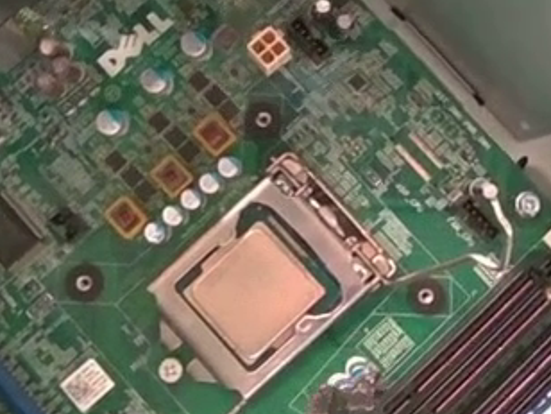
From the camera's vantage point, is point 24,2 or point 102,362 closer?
point 24,2

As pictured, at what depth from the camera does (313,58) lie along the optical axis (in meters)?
0.226

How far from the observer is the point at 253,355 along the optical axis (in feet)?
0.729

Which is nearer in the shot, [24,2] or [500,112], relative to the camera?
[24,2]

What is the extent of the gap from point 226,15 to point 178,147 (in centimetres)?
4.6

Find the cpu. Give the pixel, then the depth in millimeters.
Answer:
(254, 293), 221 millimeters

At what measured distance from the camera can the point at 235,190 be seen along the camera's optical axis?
8.88 inches

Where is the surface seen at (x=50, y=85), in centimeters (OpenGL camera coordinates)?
(-7.1, 3.8, -22.3)

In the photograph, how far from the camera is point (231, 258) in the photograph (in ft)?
0.725

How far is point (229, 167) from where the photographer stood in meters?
0.222

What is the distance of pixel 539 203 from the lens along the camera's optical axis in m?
0.226

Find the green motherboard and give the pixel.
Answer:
(92, 212)

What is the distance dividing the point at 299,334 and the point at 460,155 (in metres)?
0.076

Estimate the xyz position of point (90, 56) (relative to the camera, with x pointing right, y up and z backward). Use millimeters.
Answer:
(-60, 49, -229)

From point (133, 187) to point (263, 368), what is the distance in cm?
6.9

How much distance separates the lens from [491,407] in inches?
8.63

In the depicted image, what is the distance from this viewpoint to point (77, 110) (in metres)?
0.228

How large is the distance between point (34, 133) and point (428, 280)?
0.440 feet

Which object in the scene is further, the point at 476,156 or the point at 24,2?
the point at 476,156
